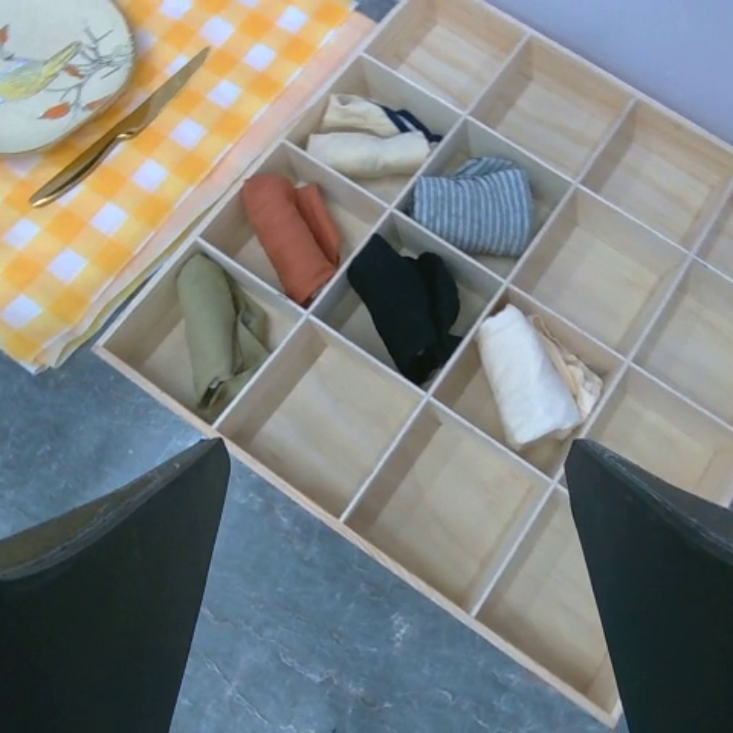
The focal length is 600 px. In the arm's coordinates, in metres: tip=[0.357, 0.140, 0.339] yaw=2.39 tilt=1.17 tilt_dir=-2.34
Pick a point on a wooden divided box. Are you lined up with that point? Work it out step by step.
Wooden divided box: at (684, 268)
Spot straight below the gripper: (379, 520)
Gap right in the picture: about 0.241 m
Gap up in the picture: about 0.191 m
Picture right, in the arm's axes = (cos(yaw), sin(yaw)) = (cos(2.39), sin(2.39)) = (-0.731, 0.683)
Picture up, in the arm's axes = (-sin(yaw), cos(yaw)) = (-0.683, -0.731)
Move = gap right * picture right + gap up * picture up = 0.241 * (-0.731, 0.683) + 0.191 * (-0.683, -0.731) = (-0.307, 0.025) m
New position = tip + move = (0.357, 0.140) + (-0.307, 0.025) = (0.050, 0.165) m
Distance to move = sqrt((-0.307)^2 + 0.025^2) = 0.308 m
Lined up (within 0.02 m)? 0.308 >= 0.02, so no
